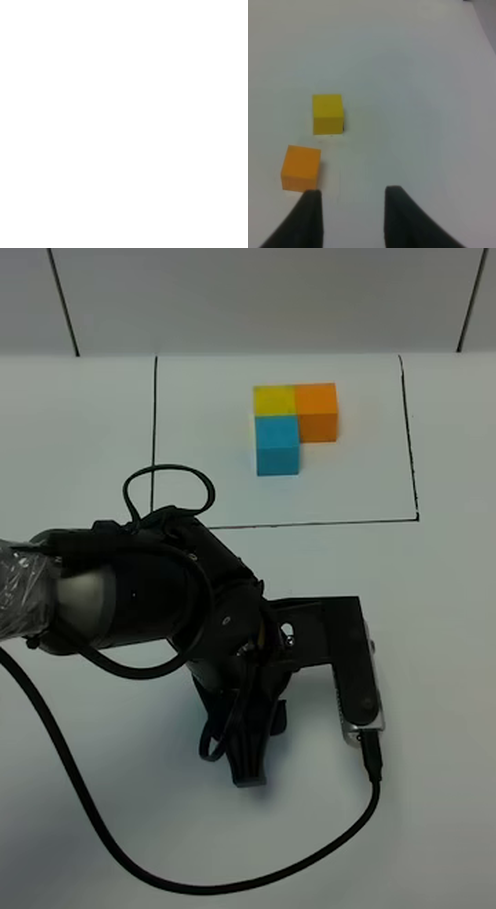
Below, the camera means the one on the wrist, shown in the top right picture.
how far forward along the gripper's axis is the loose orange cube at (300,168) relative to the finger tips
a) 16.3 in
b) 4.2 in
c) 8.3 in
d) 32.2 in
c) 8.3 in
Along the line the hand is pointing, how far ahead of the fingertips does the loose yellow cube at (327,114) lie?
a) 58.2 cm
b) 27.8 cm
b) 27.8 cm
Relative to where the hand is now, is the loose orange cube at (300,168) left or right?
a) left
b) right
a) left
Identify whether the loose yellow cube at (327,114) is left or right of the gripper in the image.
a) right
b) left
b) left
